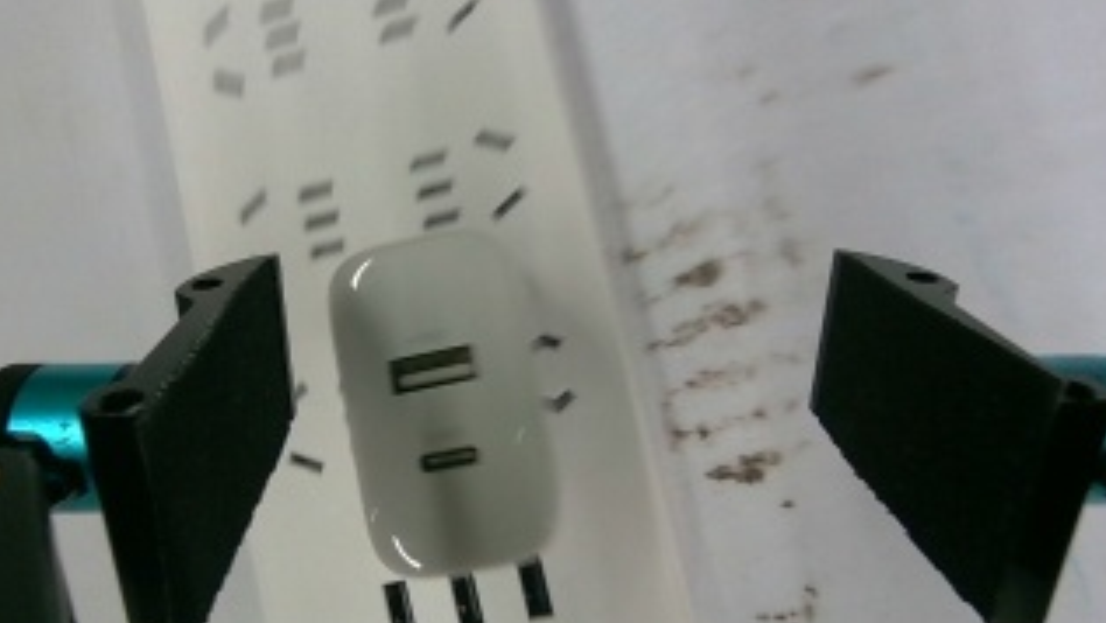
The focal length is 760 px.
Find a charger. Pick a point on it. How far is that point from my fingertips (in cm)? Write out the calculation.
Where the fingertips would meet: pixel (538, 348), depth ≈ 11.2 cm
Charger: pixel (446, 400), depth ≈ 15.4 cm
Ahead = object depth − fingertip depth = 15.4 − 11.2 = 4.2 cm
Right of the fingertips ≈ -1.5 cm
Down from the fingertips ≈ 1.3 cm
Distance = √(ahead² + right² + down²) = √(4.2² + (-1.5)² + 1.3²) = 4.6 cm
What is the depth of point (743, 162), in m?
0.178
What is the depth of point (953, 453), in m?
0.080
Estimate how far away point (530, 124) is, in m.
0.157
